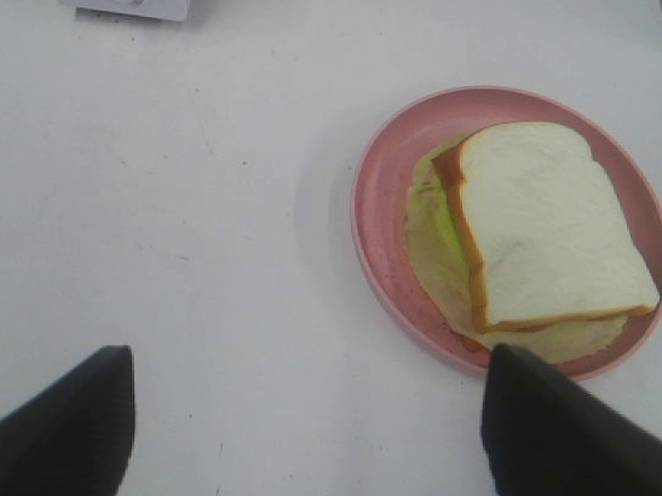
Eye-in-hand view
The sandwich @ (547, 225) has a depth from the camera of 37.0 cm.
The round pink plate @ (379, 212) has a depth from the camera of 40.4 cm.
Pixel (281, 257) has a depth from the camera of 39.6 cm.
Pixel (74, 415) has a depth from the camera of 9.0 cm.
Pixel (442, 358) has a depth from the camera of 38.4 cm.
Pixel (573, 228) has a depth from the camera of 37.2 cm.
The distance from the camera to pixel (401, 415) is 36.7 cm.
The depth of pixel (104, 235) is 38.7 cm.
